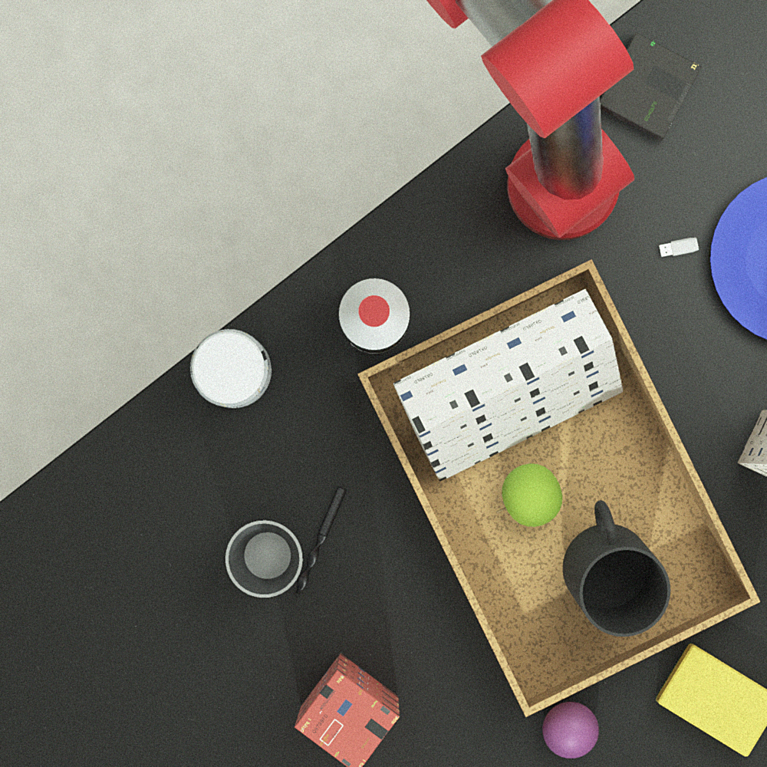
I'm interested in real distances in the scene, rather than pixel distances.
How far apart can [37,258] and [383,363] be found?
113.3 cm

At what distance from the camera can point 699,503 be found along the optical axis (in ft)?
9.275

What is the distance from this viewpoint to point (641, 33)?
2865 mm

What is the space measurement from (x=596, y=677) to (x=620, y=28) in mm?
664

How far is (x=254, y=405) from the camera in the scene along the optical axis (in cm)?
285.7

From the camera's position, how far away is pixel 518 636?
2848 millimetres

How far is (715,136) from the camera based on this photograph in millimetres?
2863

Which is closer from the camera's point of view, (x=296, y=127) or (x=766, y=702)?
(x=766, y=702)

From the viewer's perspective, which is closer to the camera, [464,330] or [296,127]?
[464,330]

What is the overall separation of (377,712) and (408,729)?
220 mm

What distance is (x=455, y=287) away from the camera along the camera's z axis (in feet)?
9.381

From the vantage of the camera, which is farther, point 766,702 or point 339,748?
point 766,702

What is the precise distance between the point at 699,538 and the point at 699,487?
0.294 ft

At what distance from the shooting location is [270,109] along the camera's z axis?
3.807 m

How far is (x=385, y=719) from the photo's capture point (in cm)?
263.5

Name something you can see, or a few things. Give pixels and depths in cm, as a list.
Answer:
- cup (264,558): 284.9 cm

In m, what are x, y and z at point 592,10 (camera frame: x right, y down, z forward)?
(0.171, -0.304, 2.276)

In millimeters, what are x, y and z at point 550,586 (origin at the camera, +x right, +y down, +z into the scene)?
(170, 207, 2850)
